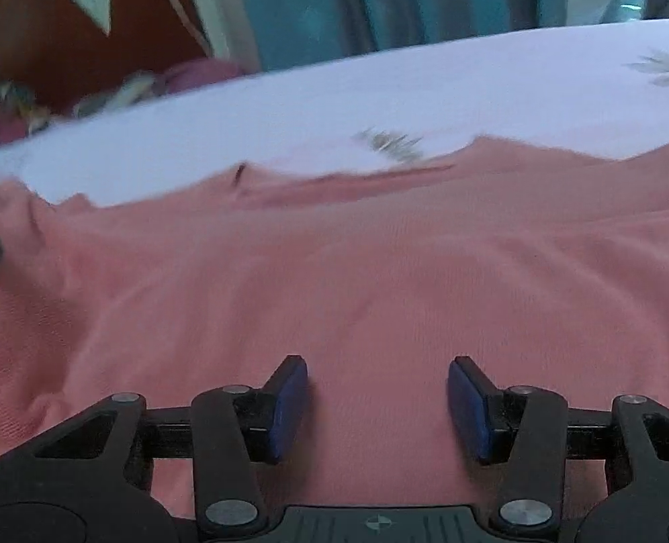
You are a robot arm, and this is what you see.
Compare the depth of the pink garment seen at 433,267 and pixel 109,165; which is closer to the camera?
pink garment seen at 433,267
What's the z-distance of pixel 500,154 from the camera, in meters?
0.274
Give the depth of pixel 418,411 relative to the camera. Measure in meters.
0.150
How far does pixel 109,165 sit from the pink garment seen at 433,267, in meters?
0.361
